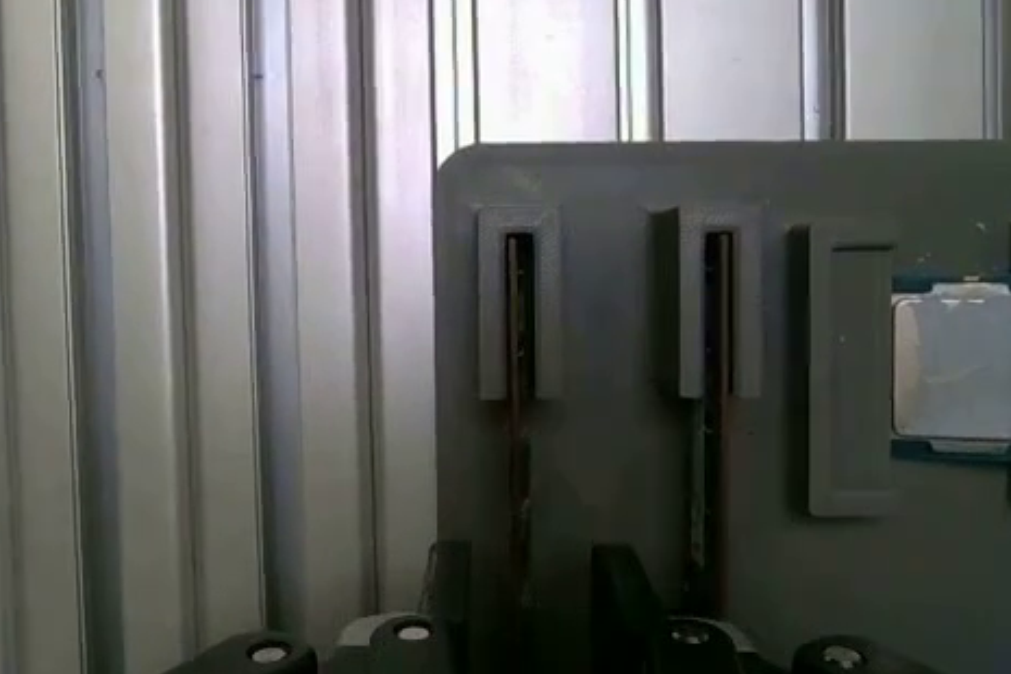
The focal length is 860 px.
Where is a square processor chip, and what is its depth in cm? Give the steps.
Pixel: (981, 344)
Edge pixels: (984, 277), (984, 459)
Size in pixels = 459 - 277 = 182 px
Physical size: about 3.7 cm
Distance from the camera = focal length * physical size / size in pixels = 860 * 3.7 / 182 = 17.5 cm
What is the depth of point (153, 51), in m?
0.182
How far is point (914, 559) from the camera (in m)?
0.178
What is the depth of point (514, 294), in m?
0.162
